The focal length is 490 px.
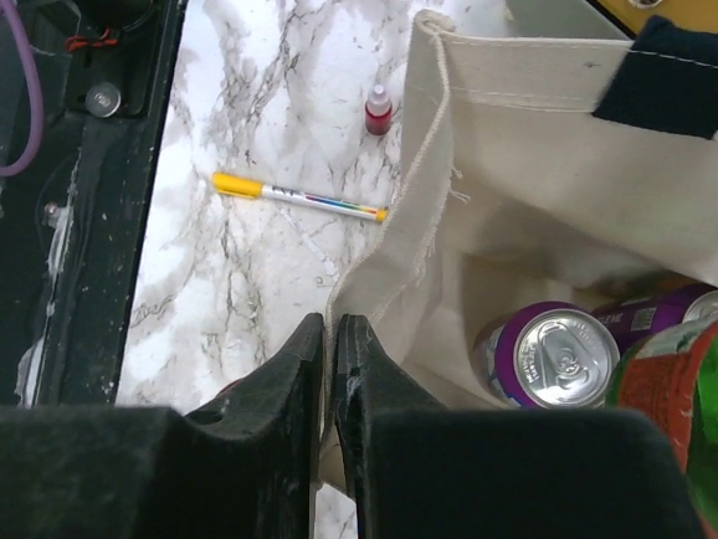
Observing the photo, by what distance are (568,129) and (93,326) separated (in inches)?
14.68

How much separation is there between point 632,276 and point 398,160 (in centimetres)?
18.7

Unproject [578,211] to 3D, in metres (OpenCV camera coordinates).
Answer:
(0.098, -0.026, 0.218)

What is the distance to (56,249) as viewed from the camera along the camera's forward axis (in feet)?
1.295

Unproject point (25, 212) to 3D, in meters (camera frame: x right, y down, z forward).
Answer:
(-0.277, -0.047, 0.400)

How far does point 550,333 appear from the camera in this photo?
257 mm

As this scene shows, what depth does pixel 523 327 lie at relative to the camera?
0.855 feet

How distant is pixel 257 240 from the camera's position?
1.275ft

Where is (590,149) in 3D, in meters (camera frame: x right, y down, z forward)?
(0.085, -0.044, 0.178)

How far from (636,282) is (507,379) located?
0.121 m

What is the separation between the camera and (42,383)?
386 mm

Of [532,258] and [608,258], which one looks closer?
[608,258]

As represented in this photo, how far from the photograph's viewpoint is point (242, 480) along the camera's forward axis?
49mm

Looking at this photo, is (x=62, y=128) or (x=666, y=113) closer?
(x=666, y=113)

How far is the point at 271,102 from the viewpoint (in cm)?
40.0

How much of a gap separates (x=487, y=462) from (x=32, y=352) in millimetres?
447

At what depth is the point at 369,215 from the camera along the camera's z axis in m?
0.379

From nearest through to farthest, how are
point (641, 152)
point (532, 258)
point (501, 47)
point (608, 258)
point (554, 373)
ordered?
point (501, 47), point (641, 152), point (554, 373), point (608, 258), point (532, 258)

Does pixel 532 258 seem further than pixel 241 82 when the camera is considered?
No

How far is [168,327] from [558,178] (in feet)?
1.013

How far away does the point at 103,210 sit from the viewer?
399 millimetres

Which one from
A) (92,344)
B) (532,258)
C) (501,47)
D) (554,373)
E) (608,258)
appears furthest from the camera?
(92,344)

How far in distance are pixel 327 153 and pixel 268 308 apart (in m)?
0.132
